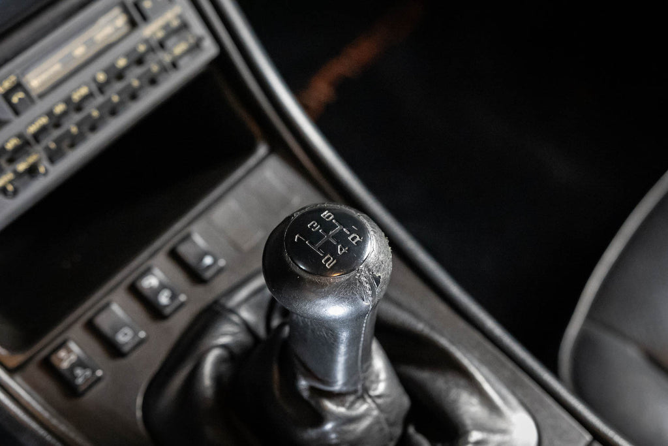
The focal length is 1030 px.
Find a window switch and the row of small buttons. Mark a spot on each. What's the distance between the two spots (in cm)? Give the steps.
Window switch: at (75, 366), depth ≈ 56.4 cm
Row of small buttons: at (124, 324), depth ≈ 57.7 cm
Offset across the image ≈ 3.3 cm
Depth offset = 57.7 − 56.4 = 1.3 cm
Total distance = √(offset across the image² + depth offset²) = √(3.3² + 1.3²) = 3.5 cm
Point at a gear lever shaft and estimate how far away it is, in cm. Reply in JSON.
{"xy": [329, 289], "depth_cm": 41.4}
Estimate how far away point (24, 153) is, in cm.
54.5
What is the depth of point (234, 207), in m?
0.625
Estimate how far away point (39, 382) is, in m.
0.561
